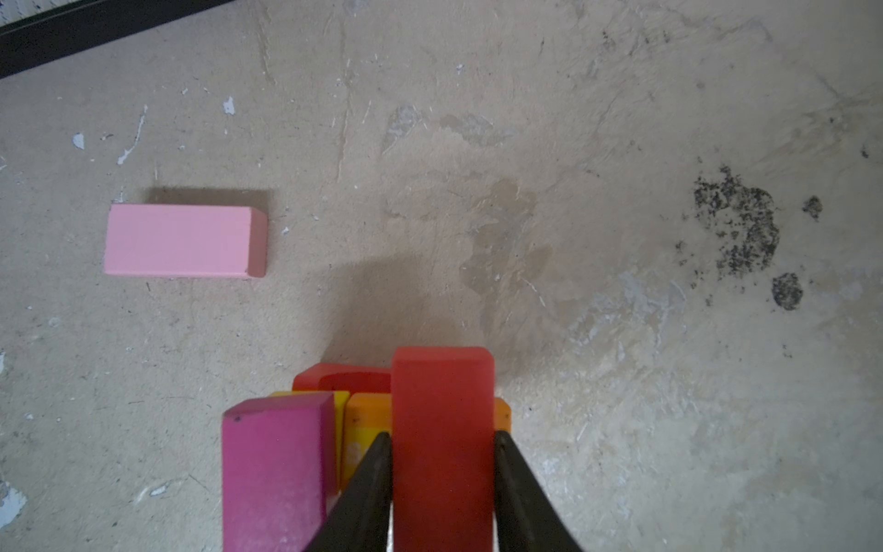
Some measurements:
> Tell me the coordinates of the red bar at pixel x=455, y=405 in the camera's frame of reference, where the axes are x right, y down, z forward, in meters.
(0.004, 0.033, 0.084)
